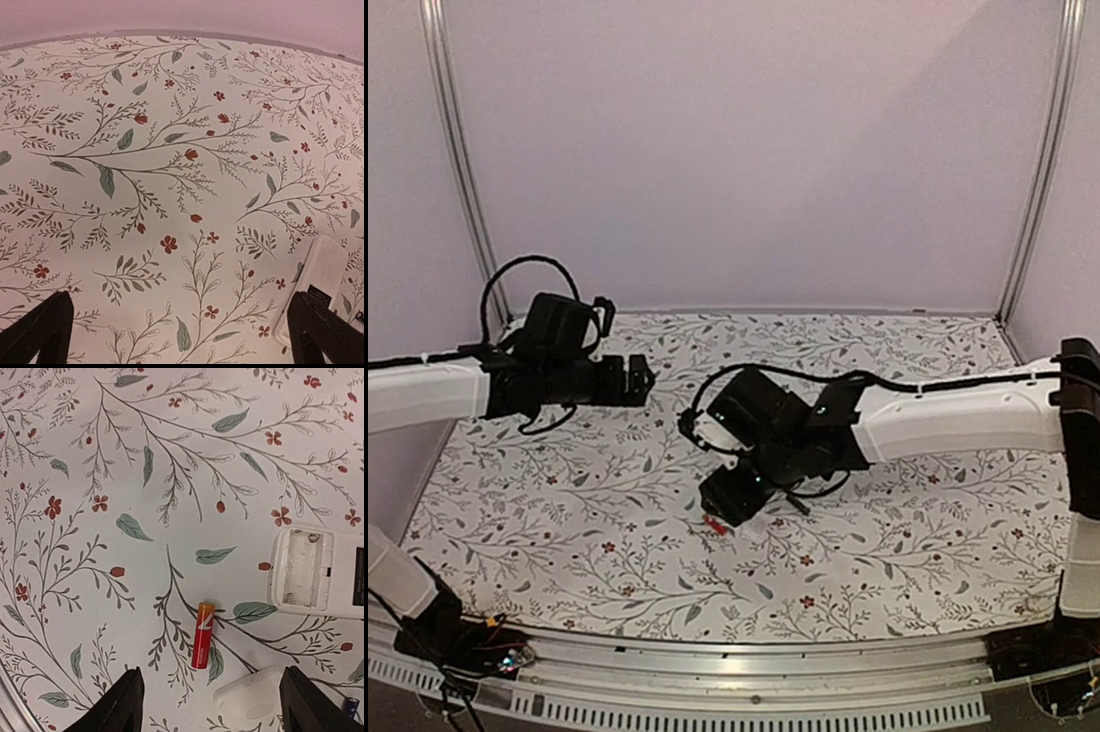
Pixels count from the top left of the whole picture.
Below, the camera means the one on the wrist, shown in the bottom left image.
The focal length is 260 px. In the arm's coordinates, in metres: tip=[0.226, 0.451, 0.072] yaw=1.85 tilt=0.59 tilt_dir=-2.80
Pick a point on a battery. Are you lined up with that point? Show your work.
Battery: pixel (203, 646)
Where the gripper would land: (215, 646)
Offset right in the image ≈ -0.007 m
Offset up in the image ≈ 0.002 m
Image right, in the arm's axes = (cos(yaw), sin(yaw)) = (cos(1.85), sin(1.85)) = (-0.276, 0.961)
Image up, in the arm's axes = (-sin(yaw), cos(yaw)) = (-0.961, -0.276)
Move = offset right · image right + offset up · image up = -0.007 · (-0.276, 0.961) + 0.002 · (-0.961, -0.276) = (0.000, -0.007) m
Target = tip + move = (0.226, 0.451) + (0.000, -0.007) = (0.226, 0.444) m
Length of the move = √(0.000² + (-0.007)²) = 0.007 m
Lined up (within 0.02 m)? 0.007 < 0.02, so yes
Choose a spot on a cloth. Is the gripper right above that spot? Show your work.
Cloth: pixel (78, 558)
Where the gripper would land: (215, 646)
Offset right in the image ≈ -0.100 m
Offset up in the image ≈ 0.061 m
Image right, in the arm's axes = (cos(yaw), sin(yaw)) = (cos(1.85), sin(1.85)) = (-0.276, 0.961)
Image up, in the arm's axes = (-sin(yaw), cos(yaw)) = (-0.961, -0.276)
Move = offset right · image right + offset up · image up = -0.100 · (-0.276, 0.961) + 0.061 · (-0.961, -0.276) = (-0.031, -0.113) m
Target = tip + move = (0.226, 0.451) + (-0.031, -0.113) = (0.195, 0.338) m
Length of the move = √((-0.031)² + (-0.113)²) = 0.117 m
Lined up (within 0.02 m)? 0.117 ≥ 0.02, so no
